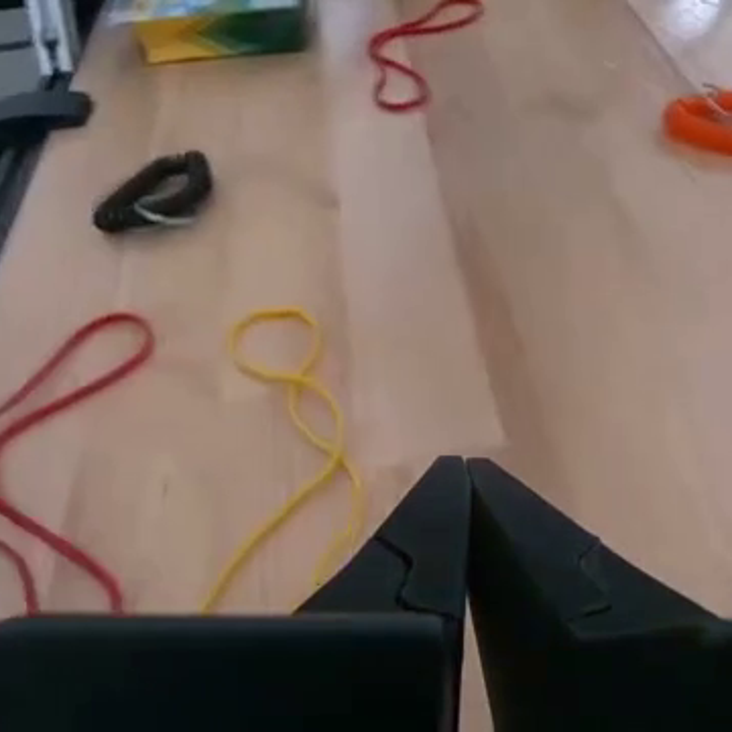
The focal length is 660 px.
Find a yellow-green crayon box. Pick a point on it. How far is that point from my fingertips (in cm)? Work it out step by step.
Where the fingertips would meet: at (475, 483), depth ≈ 10.9 cm
Yellow-green crayon box: at (188, 29), depth ≈ 37.5 cm
Ahead = object depth - fingertip depth = 37.5 - 10.9 = 26.6 cm
Right of the fingertips ≈ -13.8 cm
Down from the fingertips ≈ -21.4 cm
Distance = sqrt(ahead^2 + right^2 + down^2) = sqrt(26.6^2 + (-13.8)^2 + (-21.4)^2) = 36.8 cm
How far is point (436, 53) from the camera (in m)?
0.370
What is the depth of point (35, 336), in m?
0.253
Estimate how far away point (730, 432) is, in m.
0.203
